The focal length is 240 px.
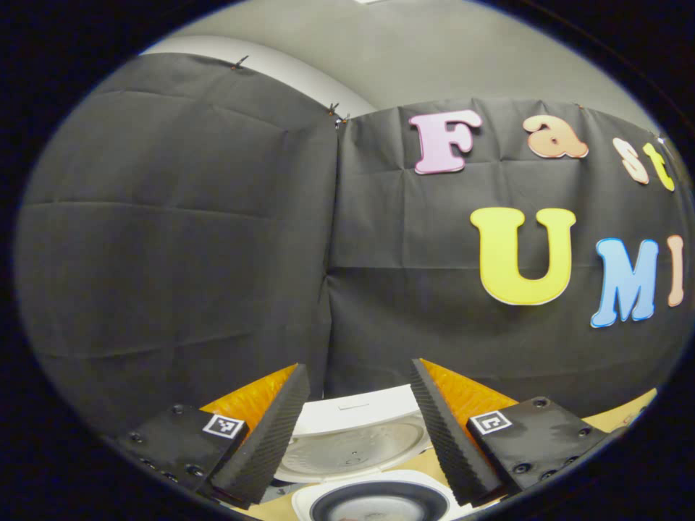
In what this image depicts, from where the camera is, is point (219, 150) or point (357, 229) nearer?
point (219, 150)

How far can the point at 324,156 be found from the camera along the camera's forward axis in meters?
0.941

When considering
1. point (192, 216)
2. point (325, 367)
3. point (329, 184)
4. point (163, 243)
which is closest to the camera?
point (163, 243)

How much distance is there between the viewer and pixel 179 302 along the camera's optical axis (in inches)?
19.07

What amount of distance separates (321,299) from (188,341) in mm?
509

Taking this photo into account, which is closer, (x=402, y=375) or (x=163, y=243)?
(x=163, y=243)

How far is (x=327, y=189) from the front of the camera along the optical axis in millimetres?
939

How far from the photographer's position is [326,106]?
987 mm

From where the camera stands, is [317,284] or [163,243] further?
[317,284]

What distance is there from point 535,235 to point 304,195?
818 mm

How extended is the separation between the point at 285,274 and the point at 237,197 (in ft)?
1.082

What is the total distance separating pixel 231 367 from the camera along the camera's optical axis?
0.571m

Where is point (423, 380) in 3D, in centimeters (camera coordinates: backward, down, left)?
(-11.2, 7.8, -4.3)

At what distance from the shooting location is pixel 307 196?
0.851 metres

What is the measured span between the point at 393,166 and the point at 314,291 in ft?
2.100

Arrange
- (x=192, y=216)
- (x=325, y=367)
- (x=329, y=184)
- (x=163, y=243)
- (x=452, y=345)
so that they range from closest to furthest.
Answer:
(x=163, y=243), (x=192, y=216), (x=452, y=345), (x=325, y=367), (x=329, y=184)

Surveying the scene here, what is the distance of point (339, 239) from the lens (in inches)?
36.29

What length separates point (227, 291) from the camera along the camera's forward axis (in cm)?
60.1

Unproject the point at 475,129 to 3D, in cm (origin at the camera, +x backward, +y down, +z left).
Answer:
(-66.7, -58.8, -49.0)

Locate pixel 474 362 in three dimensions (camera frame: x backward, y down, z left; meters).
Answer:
(-0.571, 0.360, -0.389)

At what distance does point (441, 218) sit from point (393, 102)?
8.567 ft

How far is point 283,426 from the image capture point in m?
0.084

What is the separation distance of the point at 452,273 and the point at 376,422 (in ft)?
1.943
